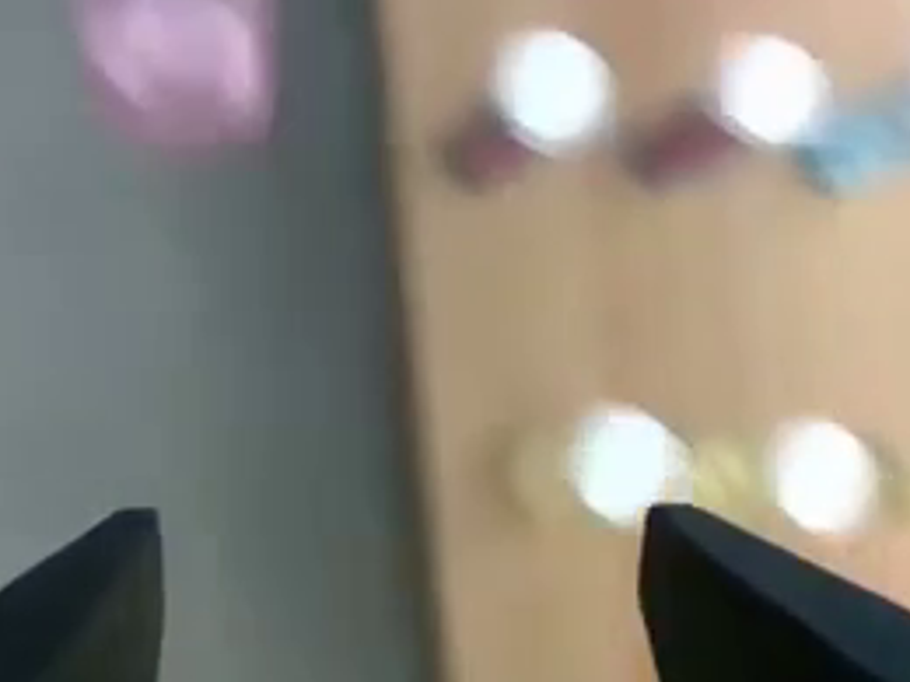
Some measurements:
the white cap at (551, 71) camera distance: 26.8 cm
width across the white cap at (551, 71): 2.9 cm
